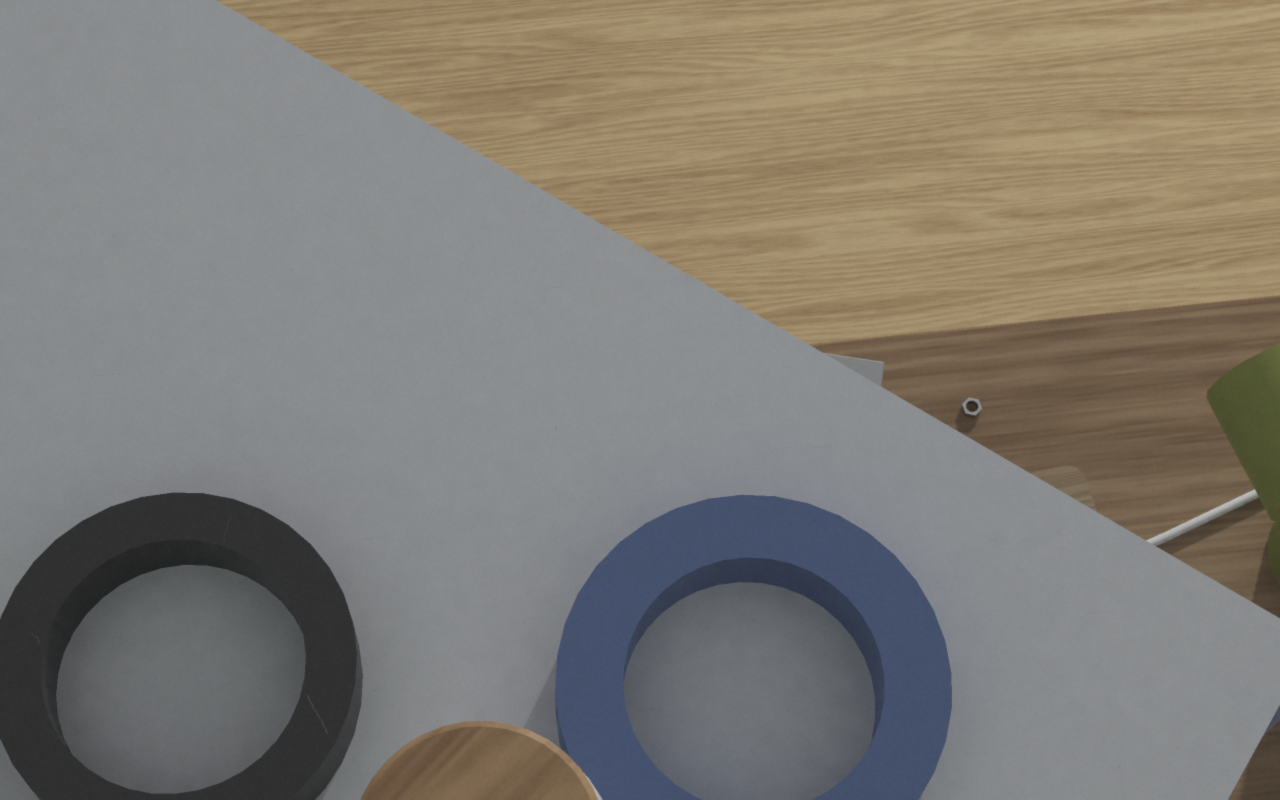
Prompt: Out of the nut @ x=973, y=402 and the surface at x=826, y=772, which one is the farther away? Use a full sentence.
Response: Measured from the camera, the farther of the nut @ x=973, y=402 and the surface at x=826, y=772 is the nut @ x=973, y=402.

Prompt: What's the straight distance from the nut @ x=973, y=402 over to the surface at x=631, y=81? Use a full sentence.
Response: A straight line from the nut @ x=973, y=402 to the surface at x=631, y=81 would be 98 cm long.

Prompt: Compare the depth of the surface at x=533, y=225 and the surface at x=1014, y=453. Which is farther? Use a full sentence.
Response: Of the two, the surface at x=533, y=225 and the surface at x=1014, y=453, the farther is the surface at x=1014, y=453.

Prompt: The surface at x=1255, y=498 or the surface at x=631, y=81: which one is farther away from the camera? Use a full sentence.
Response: Of the surface at x=1255, y=498 and the surface at x=631, y=81, the camera is farther from the surface at x=631, y=81.

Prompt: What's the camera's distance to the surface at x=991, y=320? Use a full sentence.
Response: The camera sees the surface at x=991, y=320 at a depth of 225 cm.

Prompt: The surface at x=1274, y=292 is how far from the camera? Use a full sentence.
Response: Seen from the camera, the surface at x=1274, y=292 lies at a depth of 226 cm.

